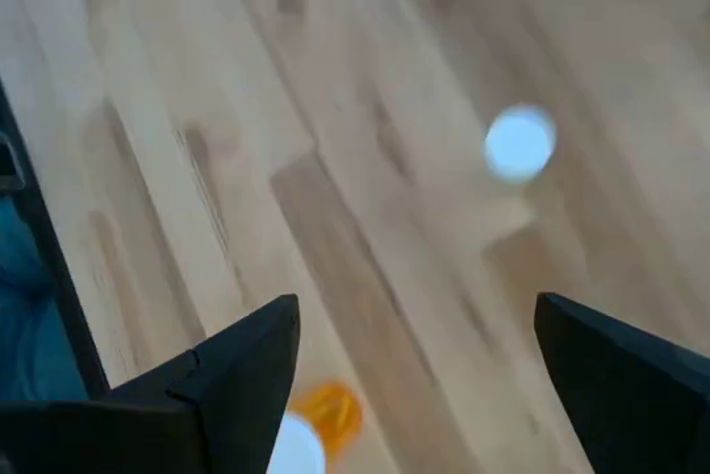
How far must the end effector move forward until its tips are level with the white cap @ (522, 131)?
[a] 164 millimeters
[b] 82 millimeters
b
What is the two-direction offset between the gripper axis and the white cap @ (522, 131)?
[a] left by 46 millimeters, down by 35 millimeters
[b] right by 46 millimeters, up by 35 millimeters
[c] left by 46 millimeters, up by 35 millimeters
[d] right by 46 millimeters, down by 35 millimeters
b
